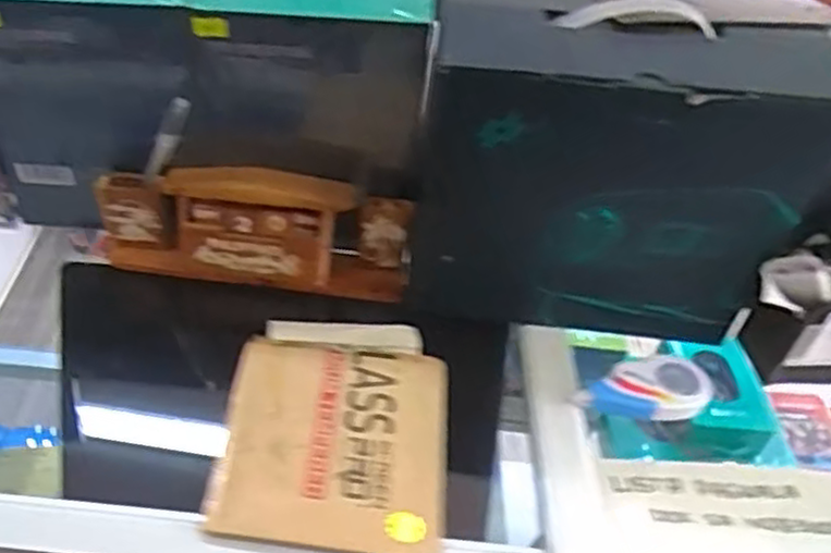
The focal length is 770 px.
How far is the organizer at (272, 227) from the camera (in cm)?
61.2
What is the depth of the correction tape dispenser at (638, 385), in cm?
53.0
